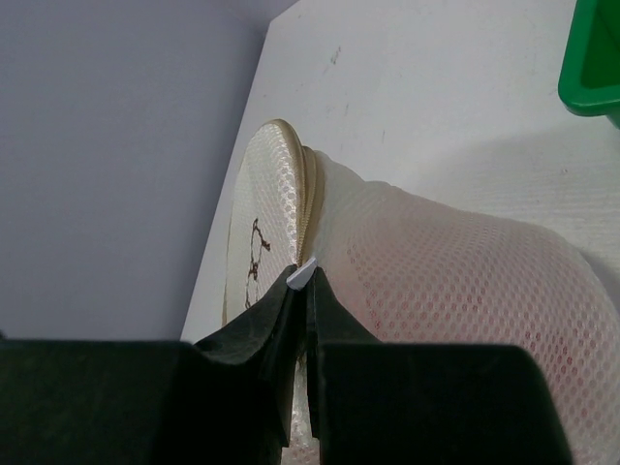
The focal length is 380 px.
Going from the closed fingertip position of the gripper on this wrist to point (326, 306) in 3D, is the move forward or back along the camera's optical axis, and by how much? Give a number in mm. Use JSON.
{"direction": "back", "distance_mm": 48}

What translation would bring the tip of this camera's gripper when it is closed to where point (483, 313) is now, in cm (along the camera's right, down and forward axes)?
(7.3, 1.5, 0.6)

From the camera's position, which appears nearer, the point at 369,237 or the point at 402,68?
the point at 369,237

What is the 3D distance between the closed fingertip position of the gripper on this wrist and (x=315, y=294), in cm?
3.8

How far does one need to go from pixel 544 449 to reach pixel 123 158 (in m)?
0.699

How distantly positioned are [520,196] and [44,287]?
2.059 feet

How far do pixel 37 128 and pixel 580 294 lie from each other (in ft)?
2.220

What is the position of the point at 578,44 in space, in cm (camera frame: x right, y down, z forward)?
(15.1, -10.8, 21.7)

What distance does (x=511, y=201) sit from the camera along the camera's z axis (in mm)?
283

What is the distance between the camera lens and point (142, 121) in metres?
0.645

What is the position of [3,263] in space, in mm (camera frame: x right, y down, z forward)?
(-439, 47, 526)

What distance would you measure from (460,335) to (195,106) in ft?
2.228

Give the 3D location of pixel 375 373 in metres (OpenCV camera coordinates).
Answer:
(0.005, 0.012, 0.032)

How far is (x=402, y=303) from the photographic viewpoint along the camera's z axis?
147 millimetres

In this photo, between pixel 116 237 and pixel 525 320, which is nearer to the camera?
pixel 525 320

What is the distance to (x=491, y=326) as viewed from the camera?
0.506 ft

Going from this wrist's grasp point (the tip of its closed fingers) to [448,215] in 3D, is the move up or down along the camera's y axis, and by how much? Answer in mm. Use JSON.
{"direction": "up", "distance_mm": 26}

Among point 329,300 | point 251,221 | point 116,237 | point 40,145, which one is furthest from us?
point 116,237

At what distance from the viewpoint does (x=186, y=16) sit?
2.278 feet

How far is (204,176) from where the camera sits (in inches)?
28.06

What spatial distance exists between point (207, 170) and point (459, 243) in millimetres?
616

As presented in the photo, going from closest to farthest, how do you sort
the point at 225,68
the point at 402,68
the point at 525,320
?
1. the point at 525,320
2. the point at 402,68
3. the point at 225,68

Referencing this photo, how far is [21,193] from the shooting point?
53.9 cm

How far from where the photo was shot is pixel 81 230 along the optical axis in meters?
0.586

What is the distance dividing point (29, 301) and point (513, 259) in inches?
24.92

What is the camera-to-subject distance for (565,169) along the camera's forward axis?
0.261m
